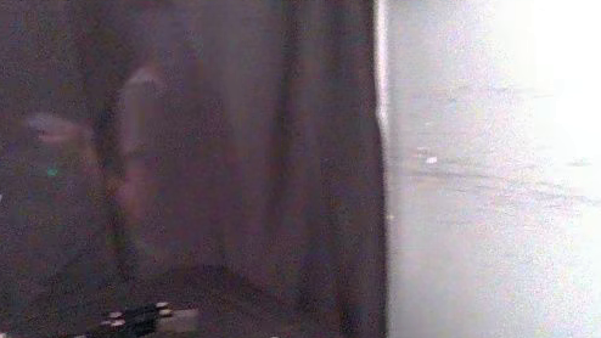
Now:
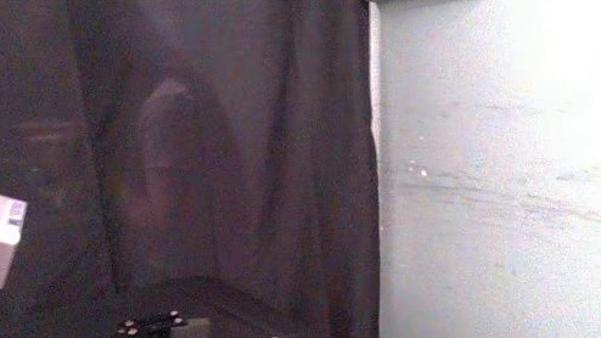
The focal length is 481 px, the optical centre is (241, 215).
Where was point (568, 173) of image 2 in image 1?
[580, 159]
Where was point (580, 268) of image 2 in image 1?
[592, 257]
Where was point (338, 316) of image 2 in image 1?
[345, 306]
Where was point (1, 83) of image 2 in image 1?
[1, 74]
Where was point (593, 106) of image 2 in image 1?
out of view
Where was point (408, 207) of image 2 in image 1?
[415, 195]
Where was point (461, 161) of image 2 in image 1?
[469, 147]
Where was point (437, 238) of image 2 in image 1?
[445, 227]
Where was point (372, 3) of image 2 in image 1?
out of view
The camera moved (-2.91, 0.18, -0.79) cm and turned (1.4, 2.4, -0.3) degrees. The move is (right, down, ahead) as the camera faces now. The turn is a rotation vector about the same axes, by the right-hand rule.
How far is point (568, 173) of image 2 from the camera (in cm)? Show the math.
Match in image 1: (580, 159)
Lens distortion: small
With the camera's turn undone = (580, 159) rotated by (-1.4, -2.4, 0.3) degrees = (550, 174)
Parallax in x = 550 - 568 = -18 px
Pixels from centre = 550 - 241 = 309 px
Depth = (focal length × move right - pixels from centre × move ahead) / parallax = (481 × (-2.91) - 309 × (-0.79)) / (-18) = (-1399.71 - (-244.11)) / (-18) = -1155.6 / (-18) = 64.2 cm
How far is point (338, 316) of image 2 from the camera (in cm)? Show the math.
Match in image 1: (345, 306)
Lens distortion: small
With the camera's turn undone = (345, 306) rotated by (-1.4, -2.4, 0.3) degrees = (324, 318)
Parallax in x = 324 - 338 = -14 px
Pixels from centre = 324 - 241 = 83 px
Depth = (focal length × move right - pixels from centre × move ahead) / parallax = (481 × (-2.91) - 83 × (-0.79)) / (-14) = (-1399.71 - (-65.57)) / (-14) = -1334.14 / (-14) = 95.3 cm
